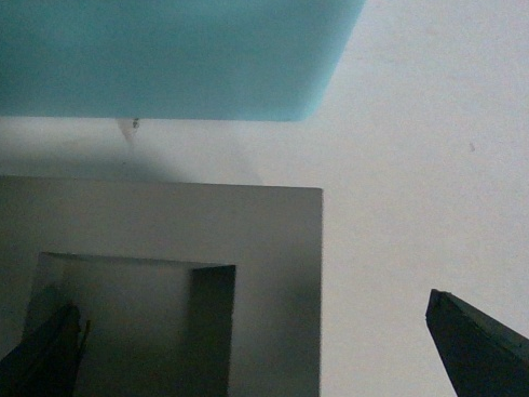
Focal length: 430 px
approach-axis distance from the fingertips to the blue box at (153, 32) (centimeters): 7.3
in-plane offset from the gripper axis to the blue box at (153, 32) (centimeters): 2.3 left and 5.0 up
